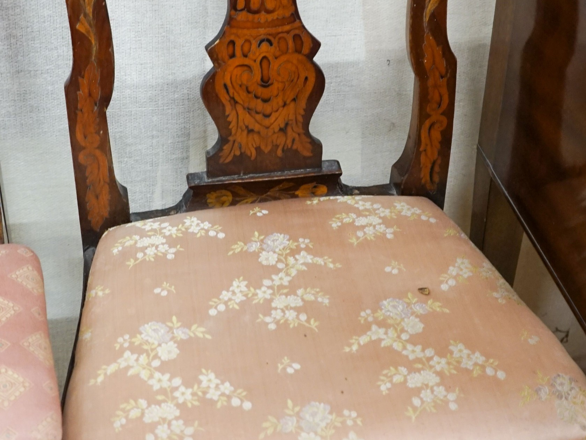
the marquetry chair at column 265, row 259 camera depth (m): 1.4
